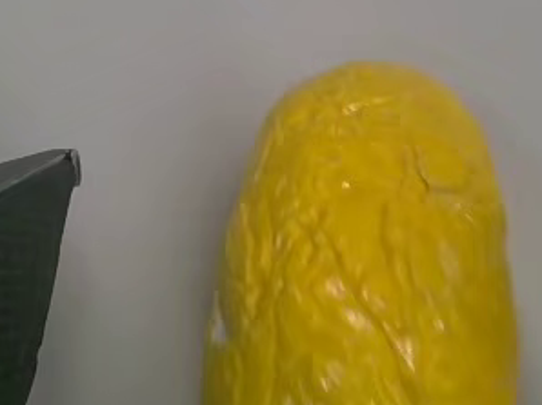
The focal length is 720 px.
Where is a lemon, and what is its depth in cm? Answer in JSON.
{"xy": [364, 298], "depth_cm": 8.8}
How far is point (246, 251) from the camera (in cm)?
9.8
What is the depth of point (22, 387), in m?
0.078
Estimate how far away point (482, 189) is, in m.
0.104
